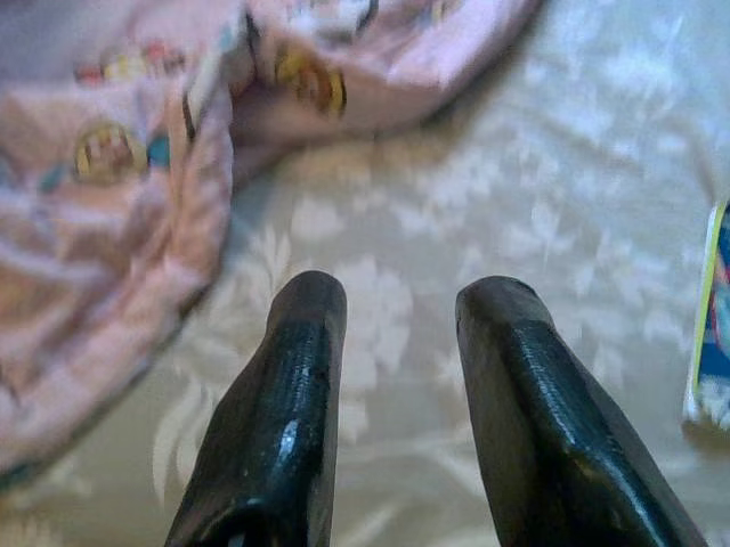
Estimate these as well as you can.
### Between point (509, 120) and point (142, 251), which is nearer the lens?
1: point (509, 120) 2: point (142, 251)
2: point (142, 251)

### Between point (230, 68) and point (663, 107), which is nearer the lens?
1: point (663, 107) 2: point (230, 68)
2: point (230, 68)

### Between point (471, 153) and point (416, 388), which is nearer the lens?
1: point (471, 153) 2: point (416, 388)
2: point (416, 388)

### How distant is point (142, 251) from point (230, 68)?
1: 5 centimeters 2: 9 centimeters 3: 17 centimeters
3: 17 centimeters

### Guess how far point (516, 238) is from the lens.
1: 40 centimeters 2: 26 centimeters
1: 40 centimeters

